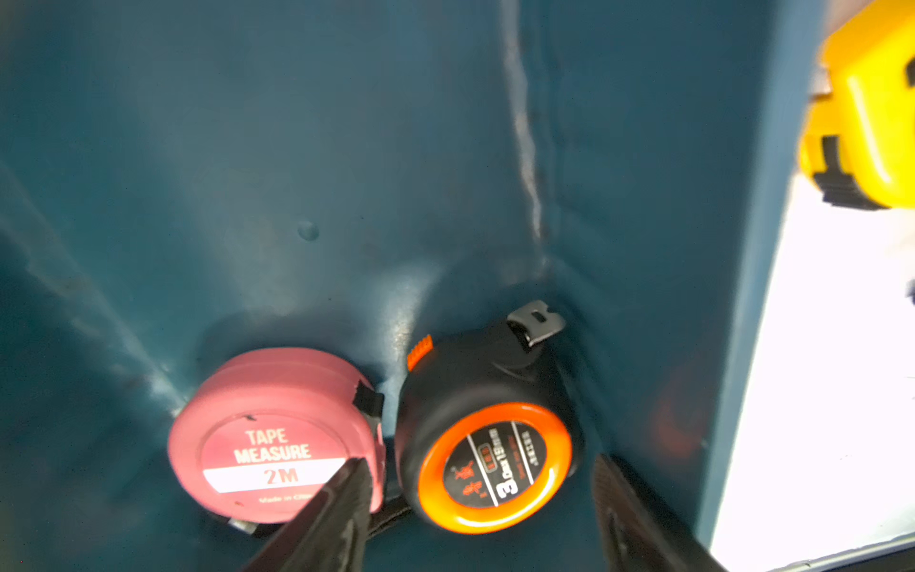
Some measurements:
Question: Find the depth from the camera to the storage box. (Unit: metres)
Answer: 0.082 m.

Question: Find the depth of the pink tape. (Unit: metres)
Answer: 0.090 m.

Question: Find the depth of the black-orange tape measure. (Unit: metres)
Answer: 0.084 m.

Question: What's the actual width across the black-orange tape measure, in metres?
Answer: 0.049 m.

